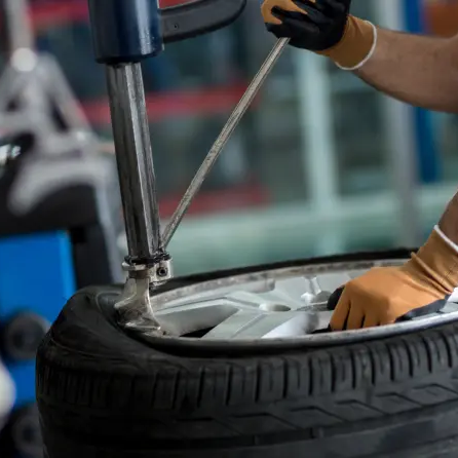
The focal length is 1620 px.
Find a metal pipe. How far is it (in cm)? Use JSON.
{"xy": [134, 160], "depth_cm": 181.2}
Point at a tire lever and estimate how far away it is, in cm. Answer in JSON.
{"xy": [223, 139], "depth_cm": 196.0}
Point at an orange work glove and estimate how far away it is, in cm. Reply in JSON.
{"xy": [404, 285], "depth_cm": 189.0}
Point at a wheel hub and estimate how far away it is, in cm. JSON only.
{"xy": [301, 305], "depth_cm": 214.9}
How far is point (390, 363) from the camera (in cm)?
170.2
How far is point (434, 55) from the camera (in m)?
2.417
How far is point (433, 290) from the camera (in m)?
1.932
